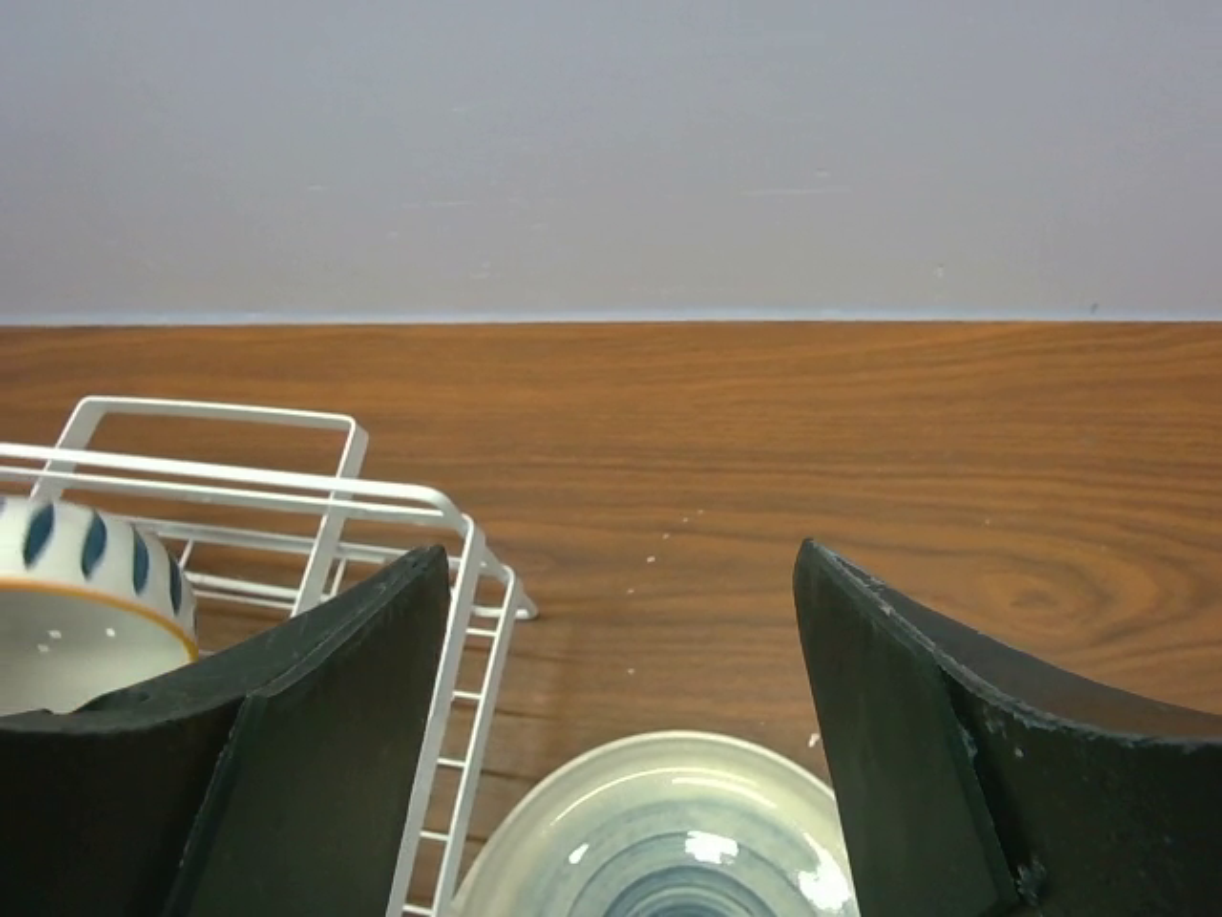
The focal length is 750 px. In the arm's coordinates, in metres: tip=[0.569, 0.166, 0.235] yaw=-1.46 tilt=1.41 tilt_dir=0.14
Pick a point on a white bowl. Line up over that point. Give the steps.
White bowl: at (663, 822)
Where the gripper would land: (699, 740)
Offset right in the picture ~ -0.017 m
Offset up in the picture ~ -0.029 m
Picture right, in the arm's axes = (cos(yaw), sin(yaw)) = (cos(-1.46), sin(-1.46)) = (0.111, -0.994)
Picture up, in the arm's axes = (-sin(yaw), cos(yaw)) = (0.994, 0.111)
Move = offset right * picture right + offset up * picture up = -0.017 * (0.111, -0.994) + (-0.029) * (0.994, 0.111) = (-0.031, 0.014) m
New position = tip + move = (0.569, 0.166) + (-0.031, 0.014) = (0.538, 0.180) m
Distance to move = sqrt((-0.031)**2 + 0.014**2) = 0.034 m
Already lined up (within 0.02 m)? 0.034 >= 0.02, so no
